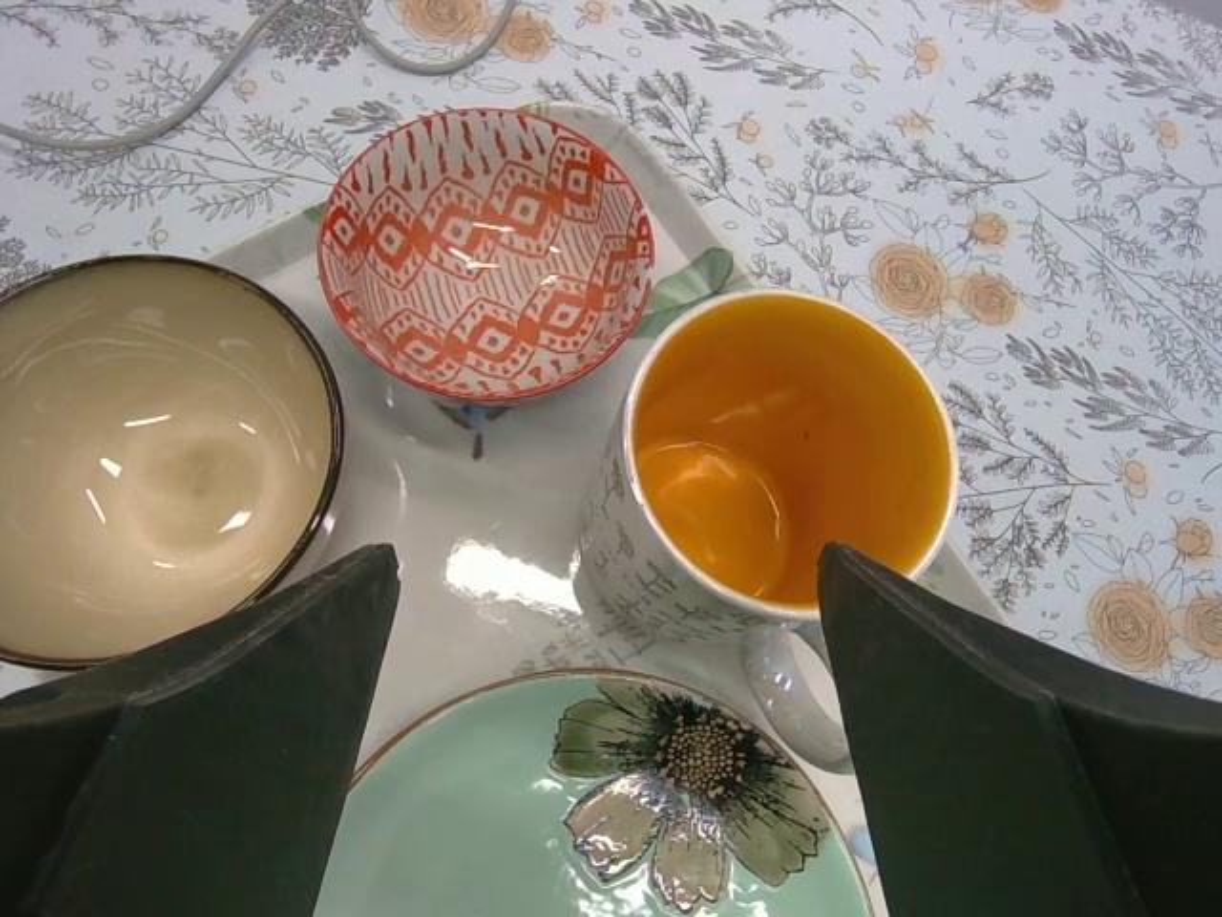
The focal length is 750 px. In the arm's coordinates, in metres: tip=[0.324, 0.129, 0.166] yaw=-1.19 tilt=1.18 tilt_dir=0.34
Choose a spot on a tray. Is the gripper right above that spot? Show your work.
Tray: at (482, 530)
Going straight down, the gripper lands at: (565, 628)
Error right in the image ≈ -0.034 m
Error up in the image ≈ 0.037 m
Image right, in the arm's axes = (cos(yaw), sin(yaw)) = (cos(-1.19), sin(-1.19)) = (0.372, -0.928)
Image up, in the arm's axes = (-sin(yaw), cos(yaw)) = (0.928, 0.372)
Move = error right × image right + error up × image up = -0.034 × (0.372, -0.928) + 0.037 × (0.928, 0.372) = (0.022, 0.045) m
Goal = tip + move = (0.324, 0.129) + (0.022, 0.045) = (0.346, 0.174) m
Length of the move = √(0.022² + 0.045²) = 0.050 m
Lined up (within 0.02 m)? 0.050 ≥ 0.02, so no
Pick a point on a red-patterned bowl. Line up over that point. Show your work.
Red-patterned bowl: at (485, 243)
Going straight down, the gripper lands at: (565, 628)
Error right in the image ≈ -0.038 m
Error up in the image ≈ 0.155 m
Image right, in the arm's axes = (cos(yaw), sin(yaw)) = (cos(-1.19), sin(-1.19)) = (0.372, -0.928)
Image up, in the arm's axes = (-sin(yaw), cos(yaw)) = (0.928, 0.372)
Move = error right × image right + error up × image up = -0.038 × (0.372, -0.928) + 0.155 × (0.928, 0.372) = (0.130, 0.093) m
Goal = tip + move = (0.324, 0.129) + (0.130, 0.093) = (0.454, 0.222) m
Length of the move = √(0.130² + 0.093²) = 0.160 m
Lined up to begin with (within 0.02 m)? 0.160 ≥ 0.02, so no
